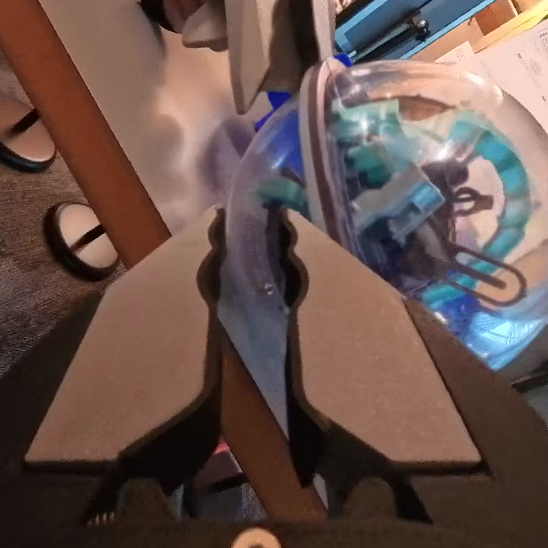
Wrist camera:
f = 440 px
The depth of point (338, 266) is 11 centimetres.
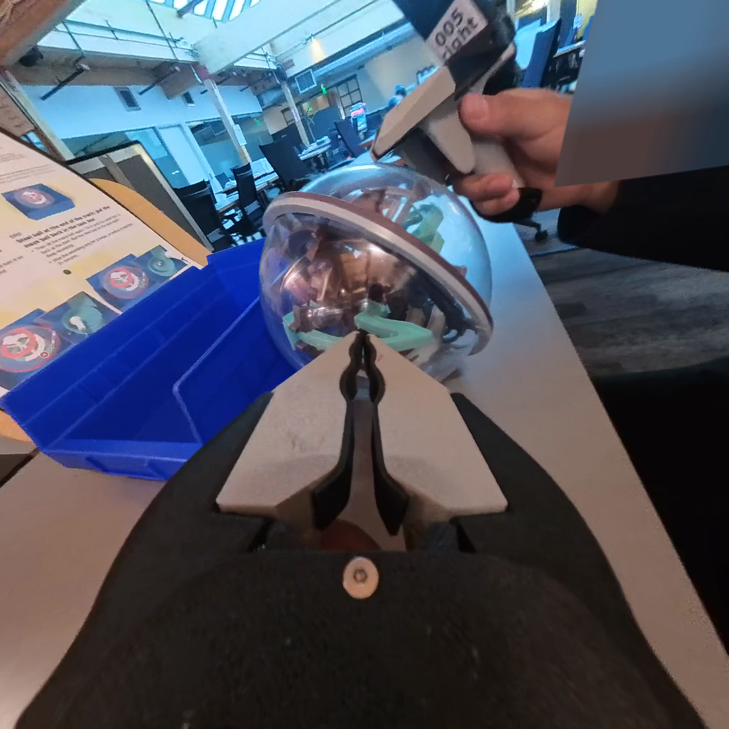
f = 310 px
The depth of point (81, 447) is 25 centimetres.
